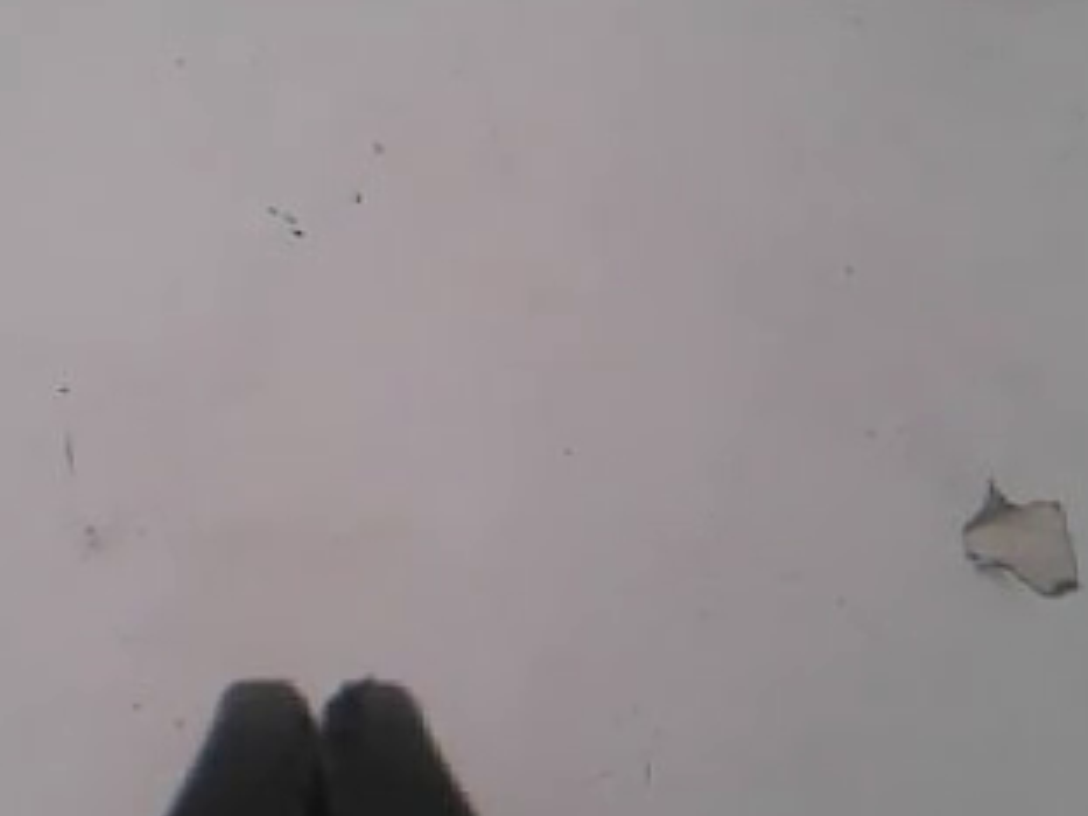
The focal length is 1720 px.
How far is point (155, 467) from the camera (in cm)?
28.0
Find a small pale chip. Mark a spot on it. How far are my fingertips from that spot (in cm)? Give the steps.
Where the fingertips would meet: pixel (321, 808), depth ~ 12.0 cm
Small pale chip: pixel (1019, 541), depth ~ 30.8 cm
Ahead = object depth - fingertip depth = 30.8 - 12.0 = 18.8 cm
Right of the fingertips ~ 12.6 cm
Down from the fingertips ~ 0.2 cm
Total distance = sqrt(ahead**2 + right**2 + down**2) = sqrt(18.8**2 + 12.6**2 + 0.2**2) = 22.6 cm
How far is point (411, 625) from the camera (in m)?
0.27
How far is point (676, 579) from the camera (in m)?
0.29
